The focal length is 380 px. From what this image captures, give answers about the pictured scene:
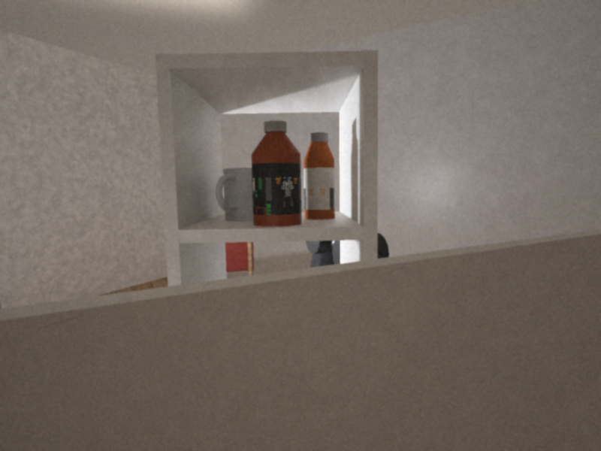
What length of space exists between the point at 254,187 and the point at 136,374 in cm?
33.6

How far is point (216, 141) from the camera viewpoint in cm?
69.2

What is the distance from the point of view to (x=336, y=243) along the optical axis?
1045 millimetres

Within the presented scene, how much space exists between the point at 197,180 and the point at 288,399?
1.322 ft

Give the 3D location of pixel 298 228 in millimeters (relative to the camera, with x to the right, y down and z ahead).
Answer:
(-2, 4, 467)

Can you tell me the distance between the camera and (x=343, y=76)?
1.609 feet

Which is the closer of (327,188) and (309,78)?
(309,78)

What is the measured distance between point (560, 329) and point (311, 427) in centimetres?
27.3

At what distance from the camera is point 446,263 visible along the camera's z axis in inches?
10.97

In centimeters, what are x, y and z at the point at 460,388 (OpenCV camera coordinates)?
(12.5, 12.8, 29.8)

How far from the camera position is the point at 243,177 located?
558 millimetres

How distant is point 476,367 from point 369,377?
11.0cm

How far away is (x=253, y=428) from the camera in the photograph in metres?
0.215

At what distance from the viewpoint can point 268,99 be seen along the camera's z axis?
0.614 m

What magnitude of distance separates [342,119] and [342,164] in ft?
0.267

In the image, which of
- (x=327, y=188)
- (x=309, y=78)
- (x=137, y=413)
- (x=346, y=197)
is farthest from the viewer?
(x=346, y=197)

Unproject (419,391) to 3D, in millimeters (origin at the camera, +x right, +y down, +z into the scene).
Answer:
(87, 121, 276)

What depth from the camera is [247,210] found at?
563mm

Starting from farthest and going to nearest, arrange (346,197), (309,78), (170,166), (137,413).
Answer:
(346,197), (309,78), (170,166), (137,413)

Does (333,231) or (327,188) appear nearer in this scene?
(333,231)

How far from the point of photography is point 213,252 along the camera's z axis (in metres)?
0.653

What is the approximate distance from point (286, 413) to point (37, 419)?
0.410 ft

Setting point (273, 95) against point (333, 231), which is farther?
point (273, 95)
